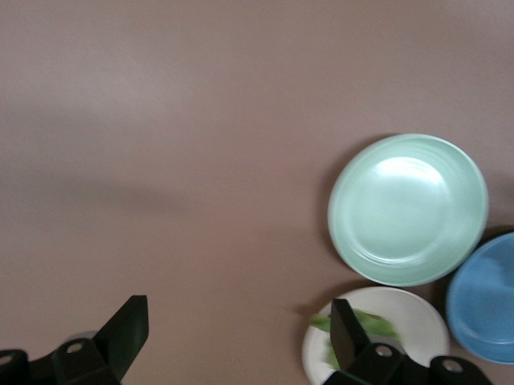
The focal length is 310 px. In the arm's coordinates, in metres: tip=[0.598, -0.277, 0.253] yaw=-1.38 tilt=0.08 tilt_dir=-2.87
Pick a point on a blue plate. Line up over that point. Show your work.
Blue plate: pixel (480, 293)
Where the gripper would land: (250, 212)
Gap right in the image ≈ 0.316 m
Gap up in the image ≈ -0.123 m
Image right, in the arm's axes = (cos(yaw), sin(yaw)) = (cos(-1.38), sin(-1.38)) = (0.190, -0.982)
Image up, in the arm's axes = (-sin(yaw), cos(yaw)) = (0.982, 0.190)
Move = gap right · image right + gap up · image up = 0.316 · (0.190, -0.982) + (-0.123) · (0.982, 0.190) = (-0.061, -0.334) m
Target = tip + move = (0.598, -0.277) + (-0.061, -0.334) = (0.537, -0.611) m
Distance to move = √((-0.061)² + (-0.334)²) = 0.340 m
Lined up to begin with (within 0.02 m)? 0.340 ≥ 0.02, so no
